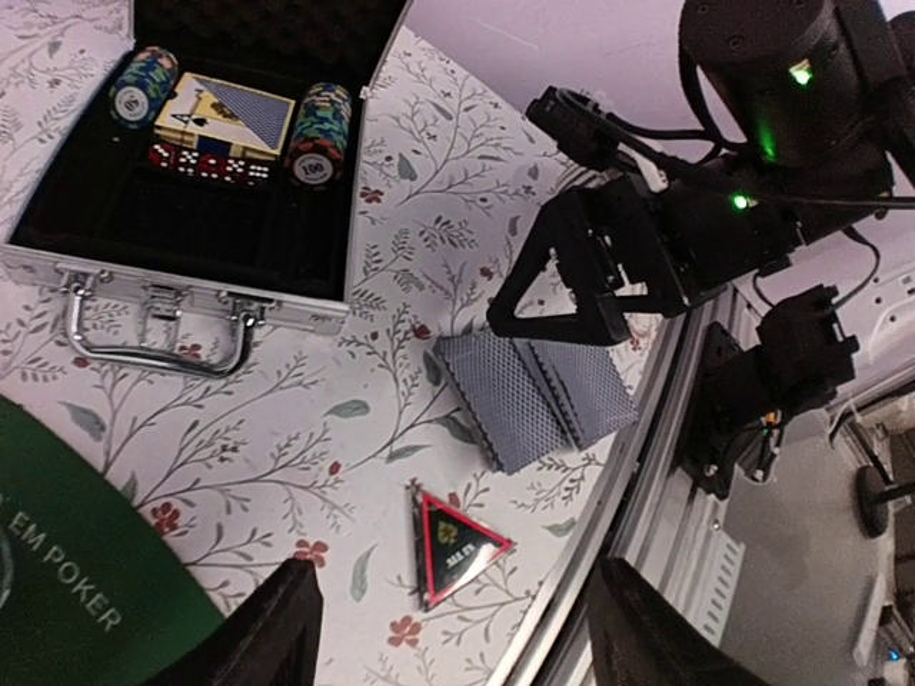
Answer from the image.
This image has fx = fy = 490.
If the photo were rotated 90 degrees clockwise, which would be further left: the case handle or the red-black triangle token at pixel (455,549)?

the red-black triangle token

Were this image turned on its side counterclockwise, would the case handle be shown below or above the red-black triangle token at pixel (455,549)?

below

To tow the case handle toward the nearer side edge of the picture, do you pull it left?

yes

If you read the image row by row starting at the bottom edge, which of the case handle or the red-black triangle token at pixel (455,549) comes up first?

the red-black triangle token

